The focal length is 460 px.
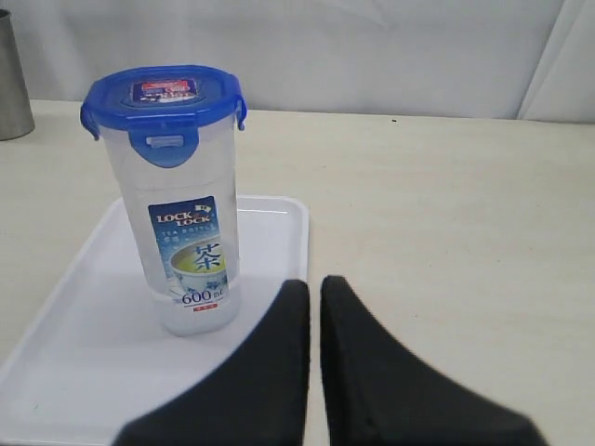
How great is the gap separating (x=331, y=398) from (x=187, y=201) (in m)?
0.184

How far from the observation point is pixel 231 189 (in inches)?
11.10

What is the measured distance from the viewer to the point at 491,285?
1.271 ft

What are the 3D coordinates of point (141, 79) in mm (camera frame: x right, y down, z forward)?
(-92, -75, 274)

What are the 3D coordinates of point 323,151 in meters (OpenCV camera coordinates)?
(0.033, -0.068, 0.581)

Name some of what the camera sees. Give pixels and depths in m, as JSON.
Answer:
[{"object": "tray", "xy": [270, 232], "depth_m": 0.441}, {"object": "lid", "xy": [164, 98], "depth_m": 0.250}, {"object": "container", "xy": [186, 232], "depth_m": 0.276}]

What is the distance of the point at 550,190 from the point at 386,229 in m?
0.209

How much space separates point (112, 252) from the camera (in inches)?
16.27

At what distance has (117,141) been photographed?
23.6cm

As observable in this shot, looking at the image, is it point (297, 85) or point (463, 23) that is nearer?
point (463, 23)

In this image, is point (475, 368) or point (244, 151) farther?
point (244, 151)

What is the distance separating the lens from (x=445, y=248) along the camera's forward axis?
0.425m

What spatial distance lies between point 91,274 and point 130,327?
7.4 centimetres

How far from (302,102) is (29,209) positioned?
38.8 cm

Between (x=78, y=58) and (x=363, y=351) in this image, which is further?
(x=78, y=58)

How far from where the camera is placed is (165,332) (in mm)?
341

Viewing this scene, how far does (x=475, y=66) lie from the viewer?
0.632 meters

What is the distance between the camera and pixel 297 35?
632 millimetres
